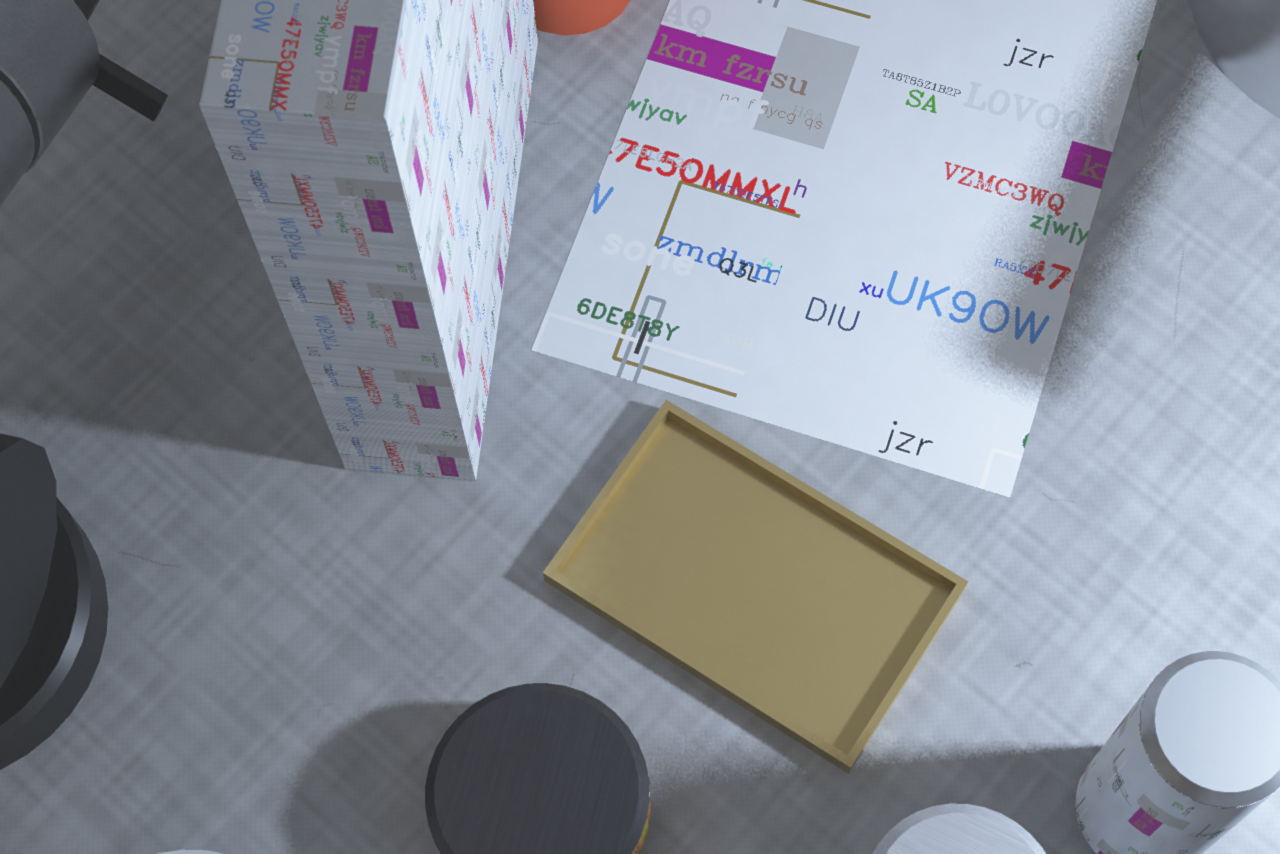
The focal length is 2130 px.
> How far back from the lens is the tray located at (756,584)?
34.0 in
> The box located at (381,202) or the spot at pixel (273,298), farther from camera?
the spot at pixel (273,298)
> Find how much deeper the spot at pixel (158,382) is than the can located at (1185,759) in this image.
8.1 in
